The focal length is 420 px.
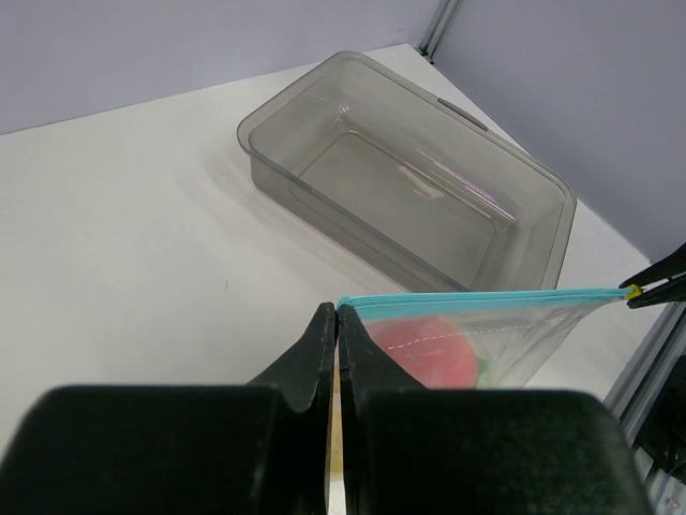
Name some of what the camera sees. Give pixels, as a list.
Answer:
- thin light blue zipper strip (482, 297)

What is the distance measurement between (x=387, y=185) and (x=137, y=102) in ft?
1.227

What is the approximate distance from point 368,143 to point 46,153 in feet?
1.440

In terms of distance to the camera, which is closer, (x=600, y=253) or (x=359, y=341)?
(x=359, y=341)

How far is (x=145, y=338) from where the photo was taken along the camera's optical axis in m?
0.416

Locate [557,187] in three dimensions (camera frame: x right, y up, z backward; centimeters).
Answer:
(32.0, 11.1, -62.3)

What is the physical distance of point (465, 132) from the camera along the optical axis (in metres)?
0.644

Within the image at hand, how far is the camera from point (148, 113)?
22.66 inches

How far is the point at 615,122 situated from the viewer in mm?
747

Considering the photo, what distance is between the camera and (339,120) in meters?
0.675

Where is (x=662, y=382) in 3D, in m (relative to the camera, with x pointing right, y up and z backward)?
(0.444, -0.169, -0.576)

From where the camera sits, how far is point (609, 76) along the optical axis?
2.378 feet

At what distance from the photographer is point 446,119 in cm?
64.4

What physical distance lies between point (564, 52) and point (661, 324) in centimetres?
50.5

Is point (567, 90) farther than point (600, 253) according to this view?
Yes

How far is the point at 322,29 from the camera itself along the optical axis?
0.700 metres

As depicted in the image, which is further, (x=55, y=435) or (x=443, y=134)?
(x=443, y=134)
